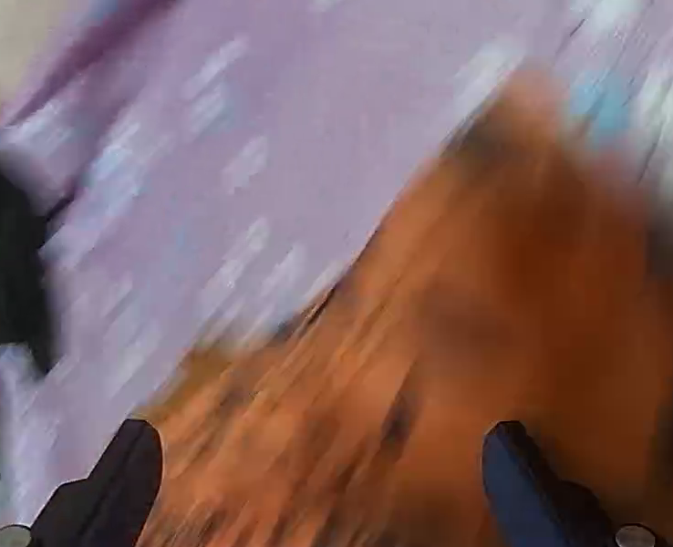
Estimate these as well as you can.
From the viewpoint of this photo, the spot at <41, 315> is 56.5 cm away.
The direct distance between the spot at <669, 32> and the spot at <117, 395> works out to 42.0 cm.
The Euclidean distance from the spot at <41, 315> to the spot at <203, 57> measures 37.5 cm.
The spot at <203, 57> has a depth from the camera of 35.2 cm.
Between the spot at <303, 123> and the spot at <117, 395>, the more distant from the lens is the spot at <117, 395>.
The spot at <124, 251> lies at a distance from the spot at <303, 123> of about 24.0 cm.
Depth comparison of the spot at <595, 114> and the spot at <124, 251>: the farther is the spot at <124, 251>.
The distance between the lens and the spot at <669, 32> is 12.1 cm.
